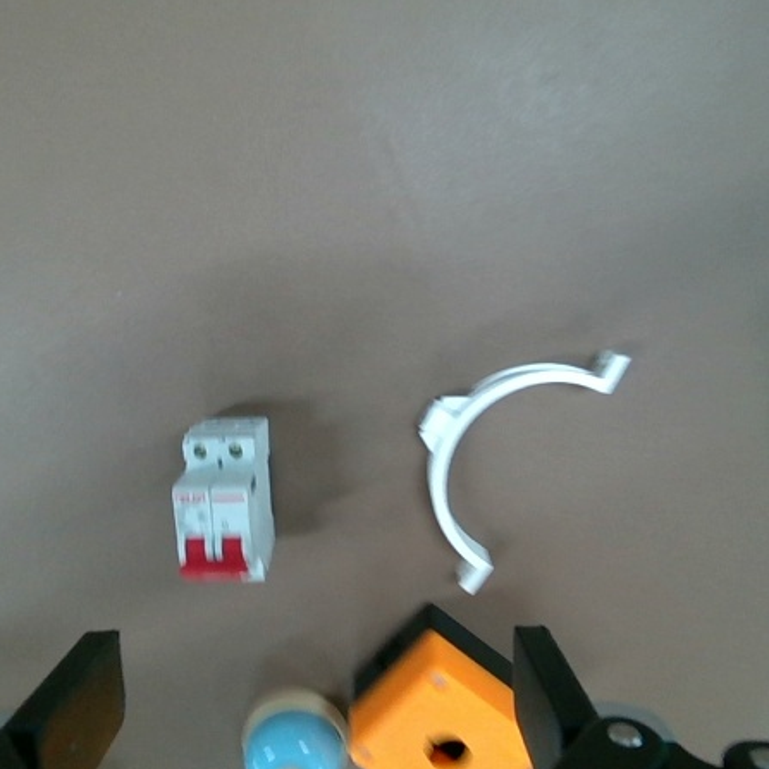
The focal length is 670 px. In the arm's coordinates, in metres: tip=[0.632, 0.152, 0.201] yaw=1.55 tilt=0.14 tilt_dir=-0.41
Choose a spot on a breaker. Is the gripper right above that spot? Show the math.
Breaker: pixel (224, 501)
Where the gripper would land: (357, 417)
Gap right in the picture ≈ -0.061 m
Gap up in the picture ≈ -0.024 m
Picture right, in the arm's axes = (cos(yaw), sin(yaw)) = (cos(1.55), sin(1.55)) = (0.021, 1.000)
Picture up, in the arm's axes = (-sin(yaw), cos(yaw)) = (-1.000, 0.021)
Move = gap right · picture right + gap up · picture up = -0.061 · (0.021, 1.000) + (-0.024) · (-1.000, 0.021) = (0.023, -0.062) m
Target = tip + move = (0.632, 0.152) + (0.023, -0.062) = (0.655, 0.090) m
Length of the move = √(0.023² + (-0.062)²) = 0.066 m
Lined up (within 0.02 m)? 0.066 ≥ 0.02, so no
